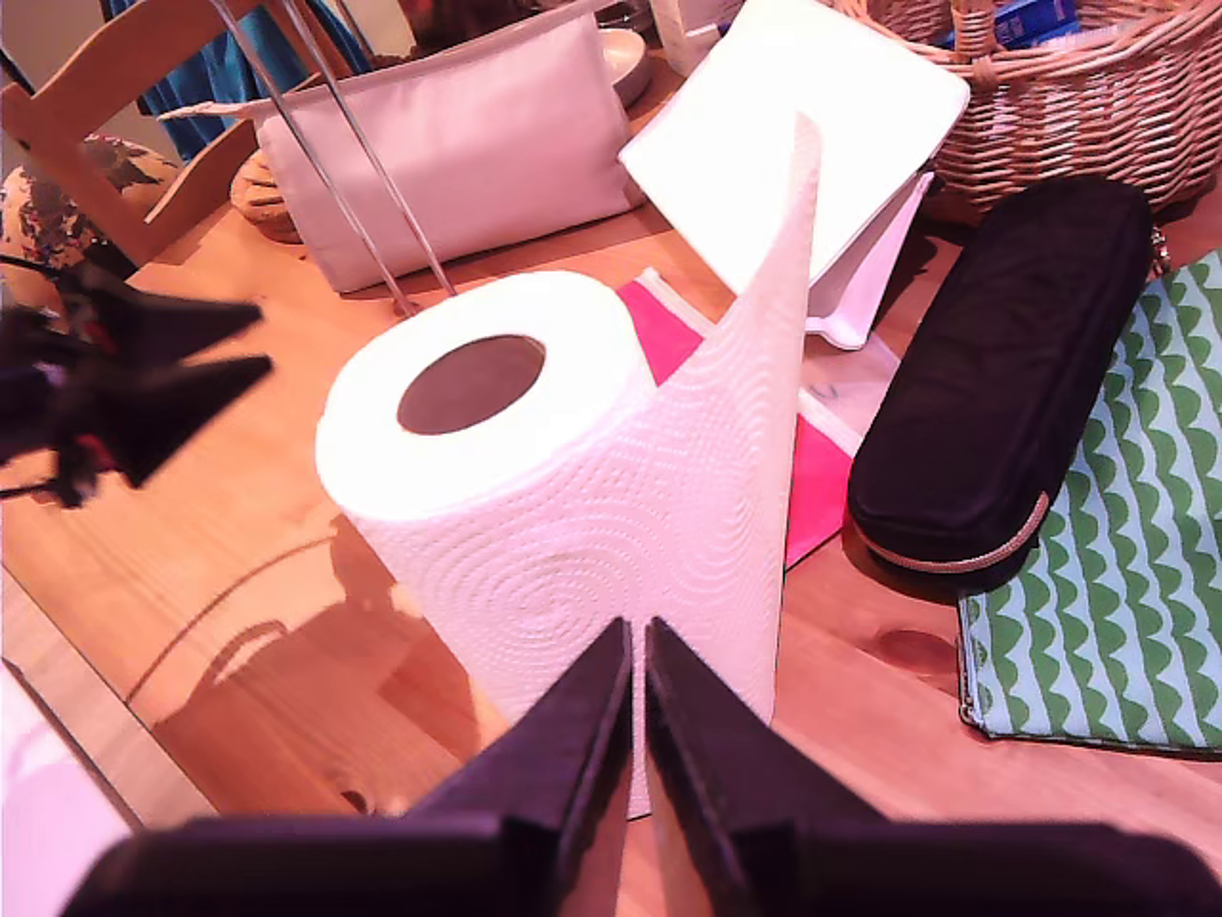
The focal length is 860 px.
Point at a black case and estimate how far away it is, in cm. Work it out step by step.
Position in the image: (1012, 384)
Endpoints: (915, 335), (1088, 417)
Apparent size = sqrt((1088 - 915)^2 + (417 - 335)^2) = 191 px
Physical size: about 9.0 cm
Depth = focal length * physical size / apparent size = 860 * 9.0 / 191 = 40.5 cm
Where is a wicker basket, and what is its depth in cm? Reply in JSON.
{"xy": [1070, 96], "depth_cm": 43.1}
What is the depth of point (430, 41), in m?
0.866
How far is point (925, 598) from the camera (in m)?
0.391
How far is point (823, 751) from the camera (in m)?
0.361
